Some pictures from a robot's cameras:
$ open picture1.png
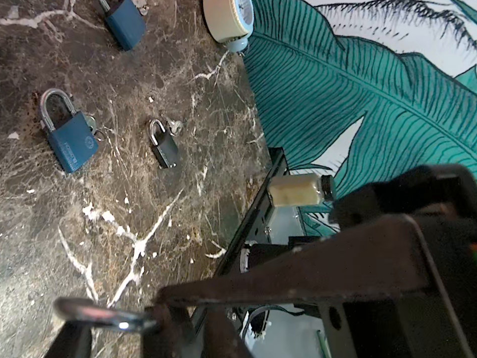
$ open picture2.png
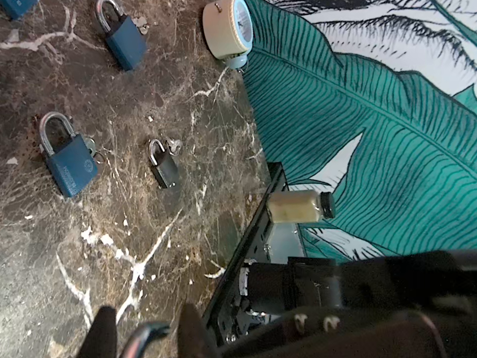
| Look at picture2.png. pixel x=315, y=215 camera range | 0.65 metres |
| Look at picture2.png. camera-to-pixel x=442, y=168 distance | 0.70 metres |
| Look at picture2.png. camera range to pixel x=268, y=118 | 0.75 metres |
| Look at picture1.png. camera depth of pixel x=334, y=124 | 0.73 metres |
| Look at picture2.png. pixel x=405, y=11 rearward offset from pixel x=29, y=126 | 0.38 metres |
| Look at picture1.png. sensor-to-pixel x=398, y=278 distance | 0.11 metres |
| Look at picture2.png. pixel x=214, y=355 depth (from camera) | 0.08 metres |
